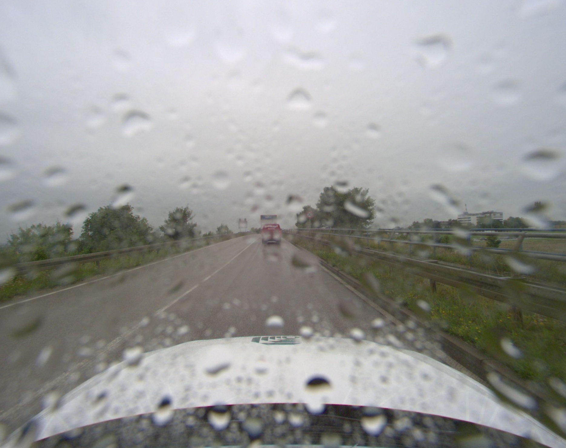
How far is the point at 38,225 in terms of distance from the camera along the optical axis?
15.5 metres

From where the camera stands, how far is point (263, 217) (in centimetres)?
4504

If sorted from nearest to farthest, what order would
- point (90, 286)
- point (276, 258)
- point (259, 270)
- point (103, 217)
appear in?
point (90, 286) → point (259, 270) → point (103, 217) → point (276, 258)

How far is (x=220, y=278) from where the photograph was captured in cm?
869

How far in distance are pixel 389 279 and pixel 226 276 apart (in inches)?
192

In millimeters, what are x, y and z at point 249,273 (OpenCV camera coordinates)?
(-1158, 1642, 9883)

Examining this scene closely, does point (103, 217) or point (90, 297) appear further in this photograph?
point (103, 217)

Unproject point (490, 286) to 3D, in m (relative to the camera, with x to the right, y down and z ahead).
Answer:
(2.79, 0.83, 4.06)

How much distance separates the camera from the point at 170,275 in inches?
379

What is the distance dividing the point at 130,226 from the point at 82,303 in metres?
17.1

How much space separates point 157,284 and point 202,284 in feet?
4.59

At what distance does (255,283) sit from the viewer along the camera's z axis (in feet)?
25.7

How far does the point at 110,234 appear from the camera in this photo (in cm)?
2022

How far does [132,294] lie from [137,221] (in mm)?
18146

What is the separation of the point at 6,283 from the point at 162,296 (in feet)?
15.9

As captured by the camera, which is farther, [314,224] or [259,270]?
[314,224]

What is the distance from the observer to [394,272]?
8.14 m

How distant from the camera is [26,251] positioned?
47.7 ft

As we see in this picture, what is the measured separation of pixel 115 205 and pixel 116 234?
2961mm

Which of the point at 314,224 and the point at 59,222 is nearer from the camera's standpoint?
the point at 59,222

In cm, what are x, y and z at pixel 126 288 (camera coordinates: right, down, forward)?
(-417, 169, 766)

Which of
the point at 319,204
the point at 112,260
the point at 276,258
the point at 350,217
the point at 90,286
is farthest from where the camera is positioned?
the point at 319,204

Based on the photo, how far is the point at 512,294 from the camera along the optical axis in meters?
3.62
